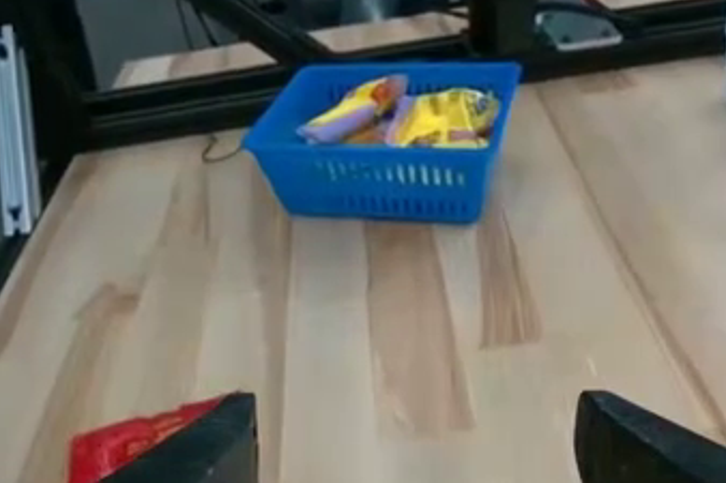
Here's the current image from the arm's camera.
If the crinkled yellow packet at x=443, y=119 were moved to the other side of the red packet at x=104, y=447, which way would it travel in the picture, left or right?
left
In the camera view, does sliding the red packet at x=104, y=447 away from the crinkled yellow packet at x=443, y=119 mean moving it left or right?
left
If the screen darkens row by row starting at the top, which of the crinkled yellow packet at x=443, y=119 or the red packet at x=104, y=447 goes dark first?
the crinkled yellow packet
